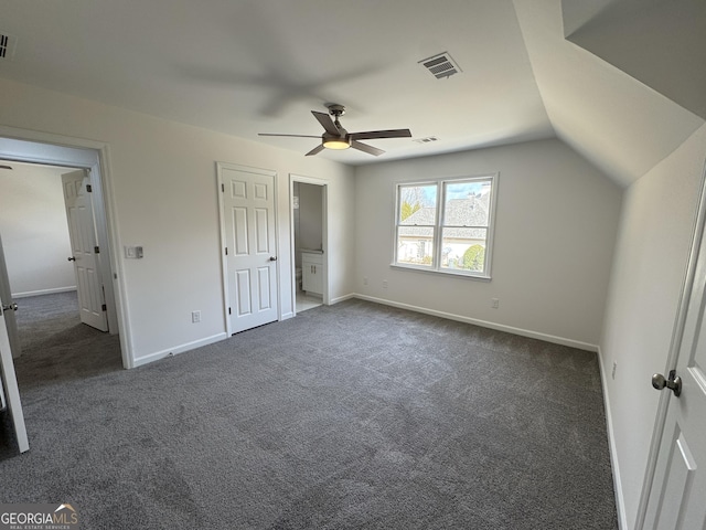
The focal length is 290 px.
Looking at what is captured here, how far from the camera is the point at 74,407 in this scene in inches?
93.0

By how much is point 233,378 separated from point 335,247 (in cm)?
290

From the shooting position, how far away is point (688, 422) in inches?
36.8

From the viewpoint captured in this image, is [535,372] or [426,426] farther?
[535,372]

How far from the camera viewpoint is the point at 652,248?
65.1 inches

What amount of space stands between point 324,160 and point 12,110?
3.37 meters

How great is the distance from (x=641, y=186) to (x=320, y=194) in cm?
502

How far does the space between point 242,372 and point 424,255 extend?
320cm

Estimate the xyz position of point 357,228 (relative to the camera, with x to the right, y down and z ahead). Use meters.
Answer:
(0.09, -0.69, 5.52)

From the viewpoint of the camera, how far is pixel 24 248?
5.64 metres

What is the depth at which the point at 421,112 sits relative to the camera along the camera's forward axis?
277 centimetres

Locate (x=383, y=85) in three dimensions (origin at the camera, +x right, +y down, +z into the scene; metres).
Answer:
(0.23, -1.38, 2.26)

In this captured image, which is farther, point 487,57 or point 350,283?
point 350,283

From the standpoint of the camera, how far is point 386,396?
2.55 meters

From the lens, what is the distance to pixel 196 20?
5.08 feet

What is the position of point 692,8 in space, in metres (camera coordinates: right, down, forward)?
(0.98, -0.74, 0.85)

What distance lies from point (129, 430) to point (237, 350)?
135cm

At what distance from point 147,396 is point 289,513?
1.76 metres

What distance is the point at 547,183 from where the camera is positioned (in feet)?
11.7

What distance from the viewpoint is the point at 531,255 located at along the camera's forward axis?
3781mm

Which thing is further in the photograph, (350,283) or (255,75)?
(350,283)

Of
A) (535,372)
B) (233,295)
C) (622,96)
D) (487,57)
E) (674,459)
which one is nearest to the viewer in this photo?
(674,459)

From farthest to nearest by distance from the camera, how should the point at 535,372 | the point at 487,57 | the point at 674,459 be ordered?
the point at 535,372, the point at 487,57, the point at 674,459
